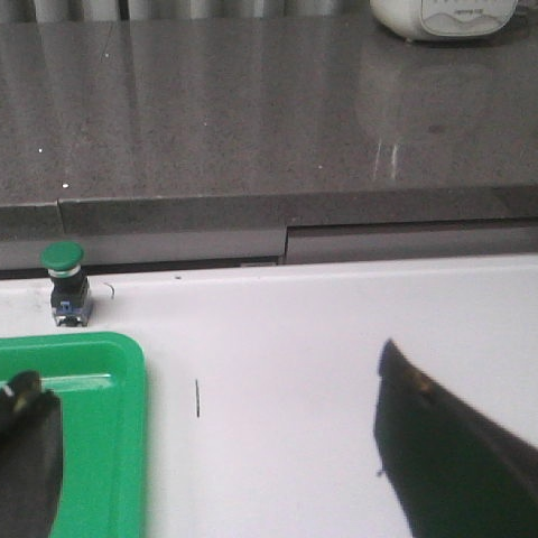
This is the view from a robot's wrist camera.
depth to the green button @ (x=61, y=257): 19.5 inches
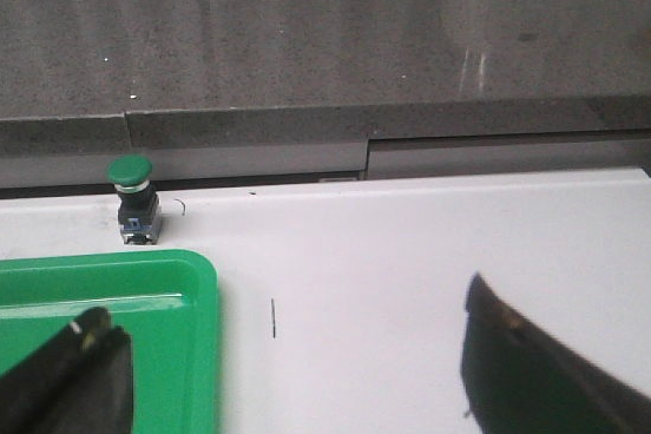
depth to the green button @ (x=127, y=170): 19.3 inches
